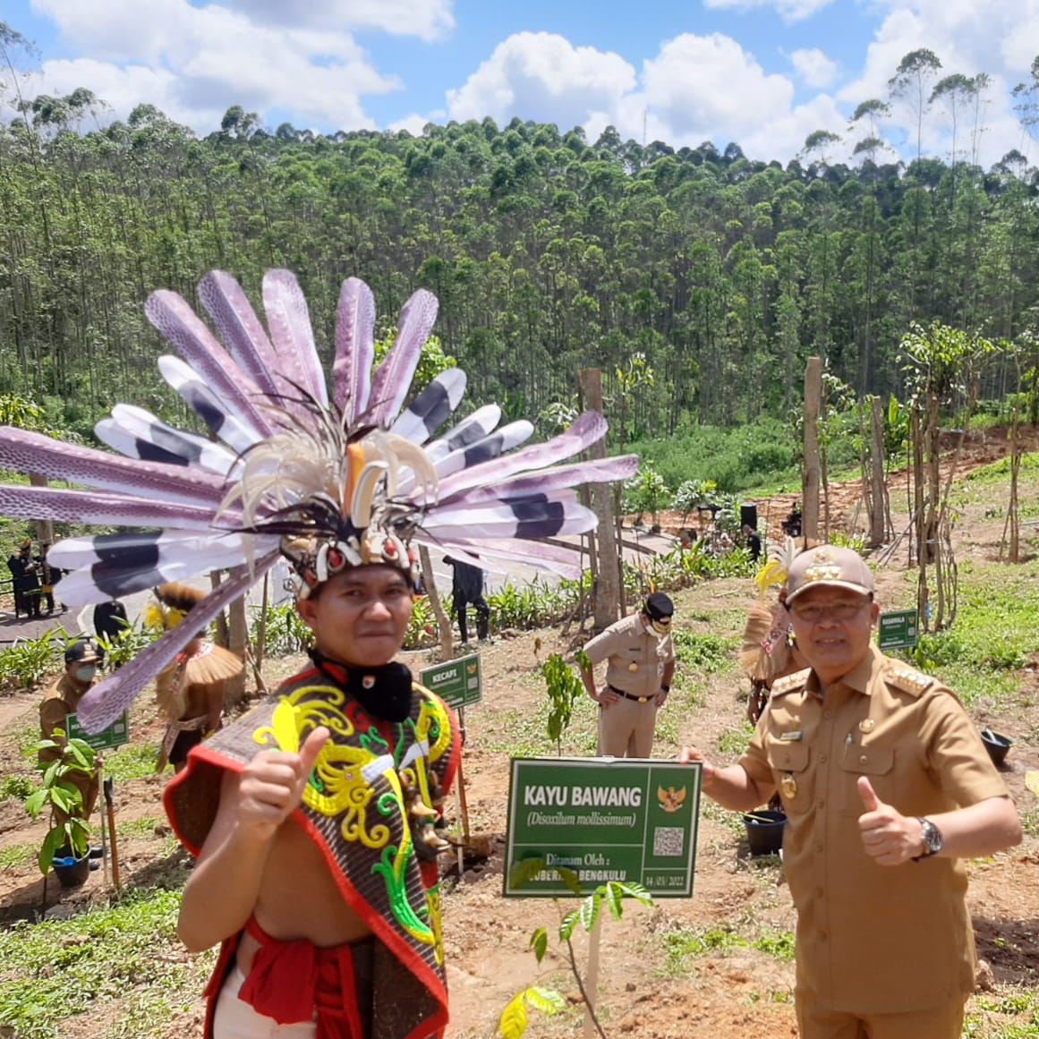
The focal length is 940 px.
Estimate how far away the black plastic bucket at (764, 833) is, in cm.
525.8
